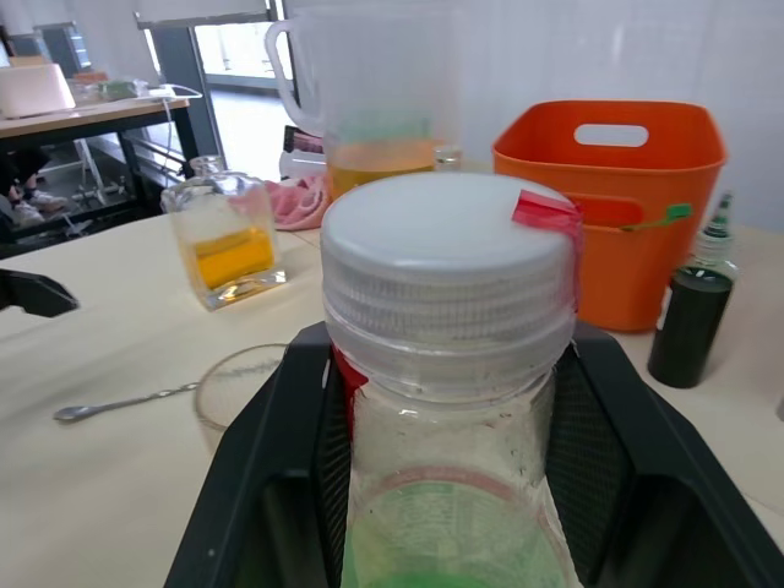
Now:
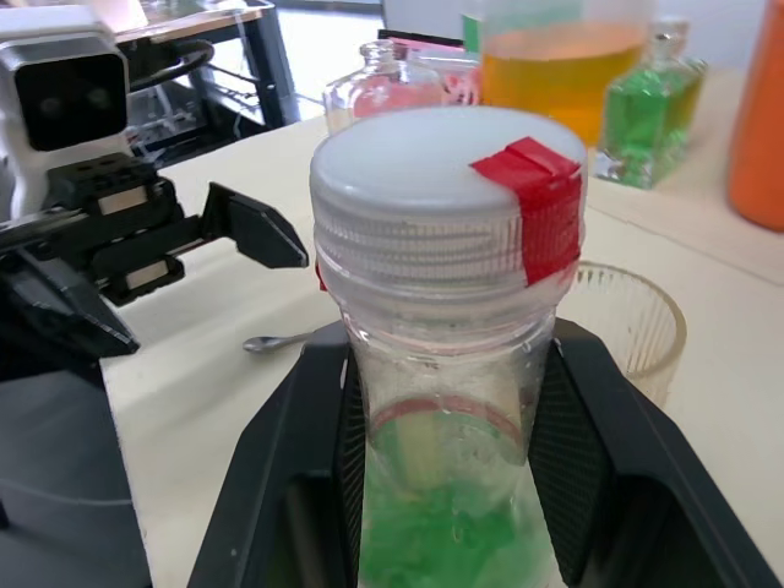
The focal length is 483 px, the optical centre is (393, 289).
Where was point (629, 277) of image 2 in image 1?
hidden
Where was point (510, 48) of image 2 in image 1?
[344, 159]
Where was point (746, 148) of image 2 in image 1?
hidden
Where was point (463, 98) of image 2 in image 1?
[315, 196]
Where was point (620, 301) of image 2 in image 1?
hidden
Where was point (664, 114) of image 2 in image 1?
hidden
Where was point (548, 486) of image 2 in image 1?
on the gripper
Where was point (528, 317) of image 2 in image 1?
moved
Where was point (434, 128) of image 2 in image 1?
moved
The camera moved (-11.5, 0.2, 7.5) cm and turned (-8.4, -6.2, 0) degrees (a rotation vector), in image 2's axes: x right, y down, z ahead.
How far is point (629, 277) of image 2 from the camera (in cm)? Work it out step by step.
Match in image 1: hidden, so can't triangulate
Depth ~ 19.9 cm
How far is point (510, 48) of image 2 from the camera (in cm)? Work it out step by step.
Match in image 1: (344, 159)
Lens distortion: small
With the camera's turn undone = (344, 159) rotated by (8.4, 6.2, 0) degrees = (395, 80)
Shift in x = 395 - 510 = -115 px
Pixels from centre = 395 - 393 = 2 px
Depth = (focal length * move right - pixels from centre * move ahead) / shift = (483 * (-11.5) - 2 * 7.5) / (-115) = (-5554.5 - 15) / (-115) = -5569.5 / (-115) = 48.4 cm
